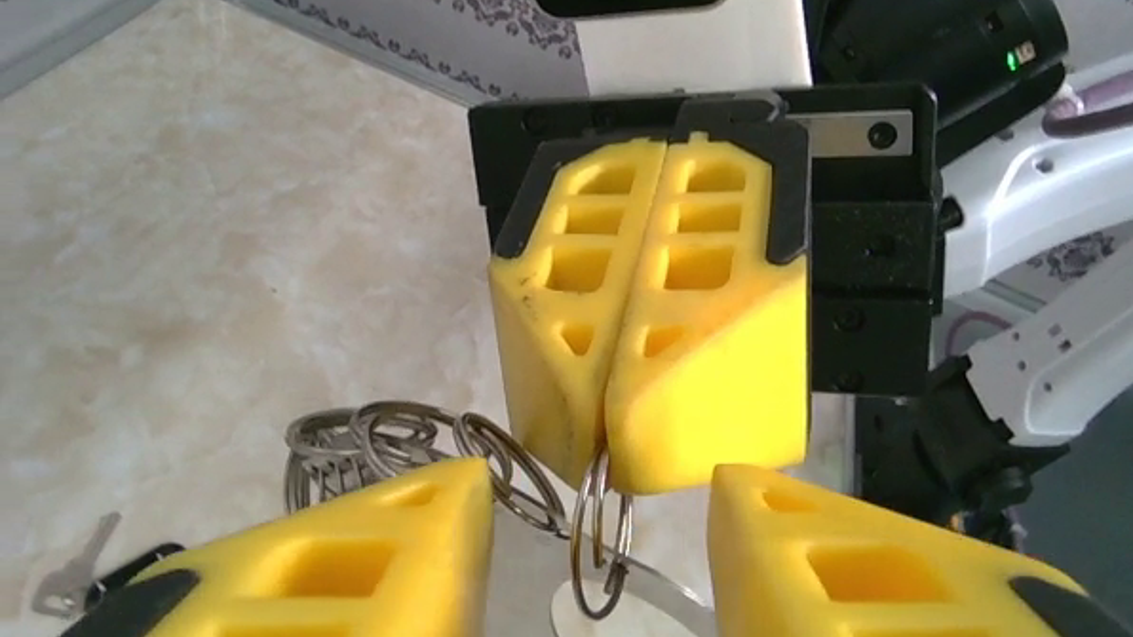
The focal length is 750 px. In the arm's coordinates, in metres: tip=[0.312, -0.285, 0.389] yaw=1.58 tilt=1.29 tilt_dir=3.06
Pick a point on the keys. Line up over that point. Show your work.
Keys: at (69, 573)
Going straight down, the gripper lands at: (602, 497)
Gap right in the image ≈ -0.168 m
Gap up in the image ≈ 0.107 m, ignoring height (the point only appears below the landing spot because of the viewpoint)
Image right, in the arm's axes = (cos(yaw), sin(yaw)) = (cos(1.58), sin(1.58)) = (-0.009, 1.000)
Image up, in the arm's axes = (-sin(yaw), cos(yaw)) = (-1.000, -0.009)
Move = gap right × image right + gap up × image up = -0.168 × (-0.009, 1.000) + 0.107 × (-1.000, -0.009) = (-0.105, -0.169) m
Target = tip + move = (0.312, -0.285) + (-0.105, -0.169) = (0.207, -0.454) m
Distance to move = √((-0.105)² + (-0.169)²) = 0.199 m
Already lined up (within 0.02 m)? 0.199 ≥ 0.02, so no
